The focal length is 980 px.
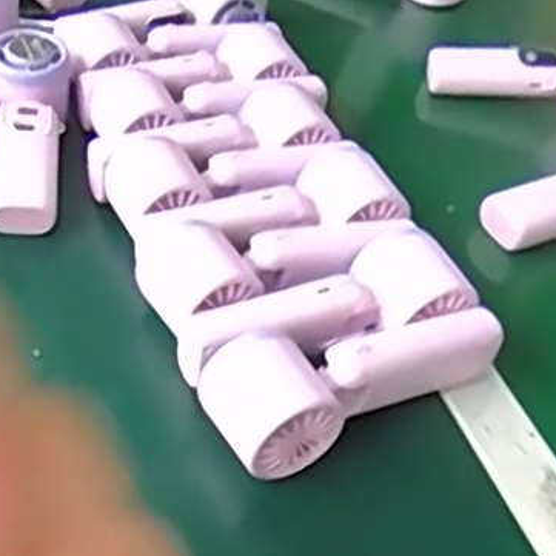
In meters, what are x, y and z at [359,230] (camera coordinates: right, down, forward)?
(0.047, -0.028, 0.594)

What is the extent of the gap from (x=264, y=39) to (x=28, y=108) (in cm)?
18.2

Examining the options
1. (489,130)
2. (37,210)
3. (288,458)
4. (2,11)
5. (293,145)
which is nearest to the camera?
(288,458)

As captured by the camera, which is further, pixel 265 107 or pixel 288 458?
pixel 265 107

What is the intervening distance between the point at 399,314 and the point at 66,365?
227 millimetres

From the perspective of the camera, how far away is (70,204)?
2.060ft

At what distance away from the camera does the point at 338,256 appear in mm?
573

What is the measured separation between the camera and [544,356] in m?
0.778

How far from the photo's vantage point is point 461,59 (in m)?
0.827

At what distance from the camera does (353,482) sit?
1.766ft

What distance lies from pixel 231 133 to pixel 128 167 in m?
0.078

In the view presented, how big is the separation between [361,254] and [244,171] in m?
0.101

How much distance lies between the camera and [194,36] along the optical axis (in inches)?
29.05

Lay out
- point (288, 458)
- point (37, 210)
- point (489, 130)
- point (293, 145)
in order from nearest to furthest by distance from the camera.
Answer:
1. point (288, 458)
2. point (37, 210)
3. point (293, 145)
4. point (489, 130)

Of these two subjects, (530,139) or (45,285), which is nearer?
(45,285)

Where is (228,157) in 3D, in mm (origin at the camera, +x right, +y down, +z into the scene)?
(-32, -75, 624)

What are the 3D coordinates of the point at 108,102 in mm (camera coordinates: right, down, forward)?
(-115, -119, 667)

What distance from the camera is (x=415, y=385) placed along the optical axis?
0.528m

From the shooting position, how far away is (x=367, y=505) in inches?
21.14

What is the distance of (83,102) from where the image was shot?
27.12 inches

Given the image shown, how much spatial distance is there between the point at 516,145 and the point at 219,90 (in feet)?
0.964

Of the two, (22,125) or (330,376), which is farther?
(22,125)

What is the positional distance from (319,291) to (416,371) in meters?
0.067
